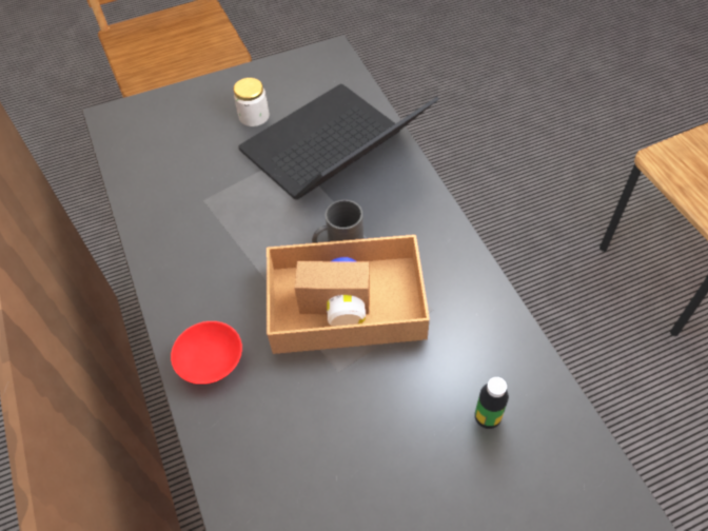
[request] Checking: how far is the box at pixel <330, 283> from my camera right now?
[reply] about 1.31 m
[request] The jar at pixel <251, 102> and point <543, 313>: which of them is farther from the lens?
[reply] point <543, 313>
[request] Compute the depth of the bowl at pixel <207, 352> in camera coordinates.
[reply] about 1.34 m
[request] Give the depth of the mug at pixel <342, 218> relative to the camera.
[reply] about 1.46 m
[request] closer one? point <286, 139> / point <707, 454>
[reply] point <286, 139>
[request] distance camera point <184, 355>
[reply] about 1.34 m
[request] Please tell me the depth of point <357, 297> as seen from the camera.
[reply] about 1.33 m
